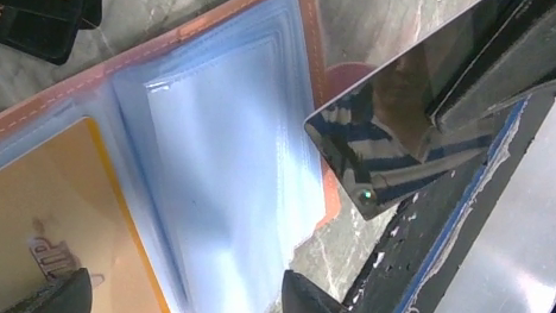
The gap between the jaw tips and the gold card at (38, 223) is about 4.4 centimeters.
